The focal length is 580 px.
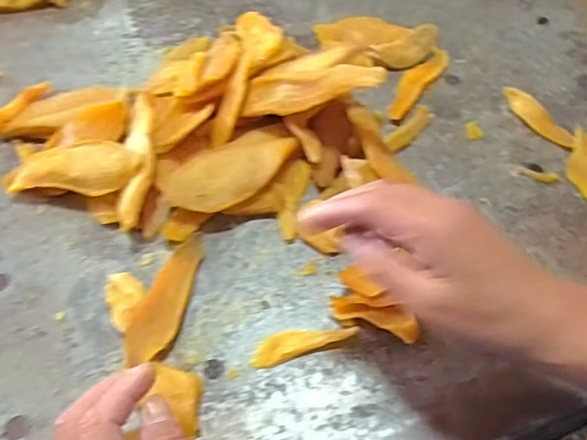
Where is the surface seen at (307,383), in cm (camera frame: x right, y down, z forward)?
(0.9, 10.7, 37.7)

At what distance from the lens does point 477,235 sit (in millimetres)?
275

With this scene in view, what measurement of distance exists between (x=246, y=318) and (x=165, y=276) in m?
0.069

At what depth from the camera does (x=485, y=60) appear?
56.2cm

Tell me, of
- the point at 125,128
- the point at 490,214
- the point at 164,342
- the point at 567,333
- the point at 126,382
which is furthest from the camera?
the point at 125,128

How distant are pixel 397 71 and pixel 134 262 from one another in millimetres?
299

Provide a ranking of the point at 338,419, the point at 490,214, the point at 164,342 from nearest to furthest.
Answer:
1. the point at 338,419
2. the point at 164,342
3. the point at 490,214

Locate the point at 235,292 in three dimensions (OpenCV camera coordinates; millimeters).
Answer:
(-42, 53, 425)

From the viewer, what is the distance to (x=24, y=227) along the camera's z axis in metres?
0.480

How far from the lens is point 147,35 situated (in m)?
0.630

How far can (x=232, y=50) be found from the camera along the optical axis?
522 millimetres

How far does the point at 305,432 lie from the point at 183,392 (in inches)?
3.17

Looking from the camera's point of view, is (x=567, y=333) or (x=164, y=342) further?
(x=164, y=342)

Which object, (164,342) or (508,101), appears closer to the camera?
(164,342)

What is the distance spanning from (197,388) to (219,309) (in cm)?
6.1

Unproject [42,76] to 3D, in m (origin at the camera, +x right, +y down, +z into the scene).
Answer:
(-0.252, -0.144, 0.600)

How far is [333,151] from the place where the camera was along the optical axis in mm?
468

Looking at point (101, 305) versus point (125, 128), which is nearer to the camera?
point (101, 305)

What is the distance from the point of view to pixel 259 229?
457mm

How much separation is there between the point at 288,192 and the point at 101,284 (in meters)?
0.156

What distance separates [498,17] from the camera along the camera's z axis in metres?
0.600

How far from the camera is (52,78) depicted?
0.591m

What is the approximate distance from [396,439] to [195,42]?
1.415ft
